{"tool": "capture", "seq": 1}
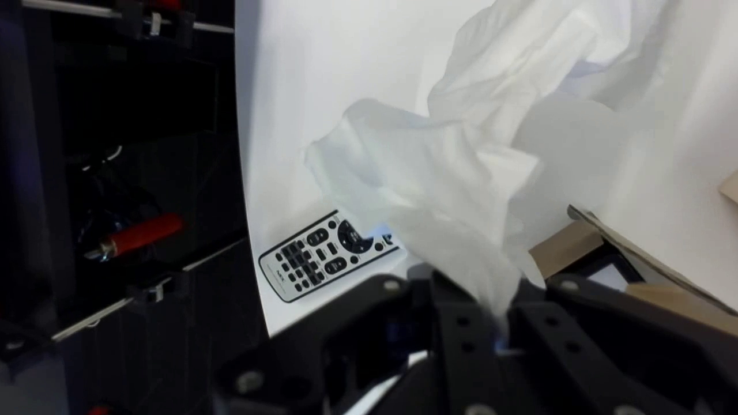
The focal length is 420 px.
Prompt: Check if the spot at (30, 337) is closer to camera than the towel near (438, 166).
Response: No.

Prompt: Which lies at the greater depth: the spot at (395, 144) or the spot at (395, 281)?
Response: The spot at (395, 144), it's more distant.

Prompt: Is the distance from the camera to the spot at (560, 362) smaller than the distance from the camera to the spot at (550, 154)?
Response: Yes.

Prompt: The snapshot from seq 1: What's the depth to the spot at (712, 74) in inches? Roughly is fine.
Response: I'd estimate 10 in.

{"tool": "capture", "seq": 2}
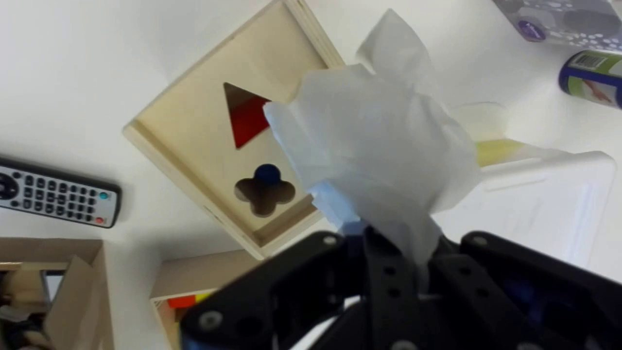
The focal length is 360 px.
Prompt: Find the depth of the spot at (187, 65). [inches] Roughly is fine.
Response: The camera is 14 in from the spot at (187, 65).

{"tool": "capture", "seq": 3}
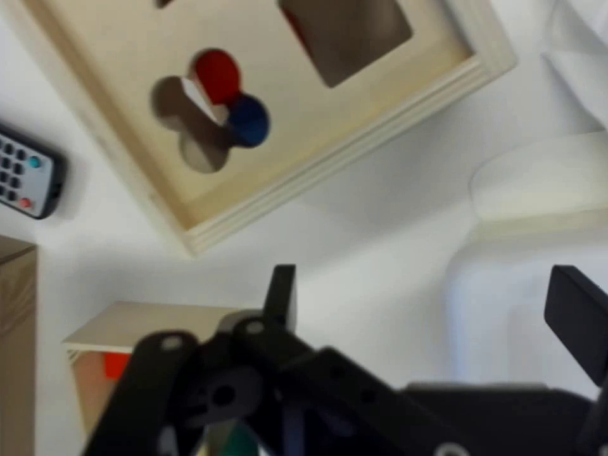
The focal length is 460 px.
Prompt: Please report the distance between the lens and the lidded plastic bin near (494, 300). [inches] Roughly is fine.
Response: Somewhere near 11 in.

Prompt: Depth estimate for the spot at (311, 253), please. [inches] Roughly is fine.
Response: 13 in.

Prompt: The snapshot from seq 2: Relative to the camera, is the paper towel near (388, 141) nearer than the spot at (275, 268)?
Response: No.

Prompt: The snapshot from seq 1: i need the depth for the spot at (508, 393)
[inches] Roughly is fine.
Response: It's roughly 3 in from the lens.

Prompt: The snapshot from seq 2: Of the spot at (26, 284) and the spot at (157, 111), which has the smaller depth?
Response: Should be the spot at (157, 111).

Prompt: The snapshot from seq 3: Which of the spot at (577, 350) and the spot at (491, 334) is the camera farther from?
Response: My answer is the spot at (491, 334).

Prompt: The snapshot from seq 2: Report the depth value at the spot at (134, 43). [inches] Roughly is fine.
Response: 13 in, roughly.

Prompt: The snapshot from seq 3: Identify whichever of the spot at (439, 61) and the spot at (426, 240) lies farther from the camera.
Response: Looks like the spot at (426, 240).

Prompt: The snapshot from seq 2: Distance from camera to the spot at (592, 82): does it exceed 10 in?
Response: Yes.

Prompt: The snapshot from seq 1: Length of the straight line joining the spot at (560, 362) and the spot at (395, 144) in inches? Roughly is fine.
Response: 3 in or so.

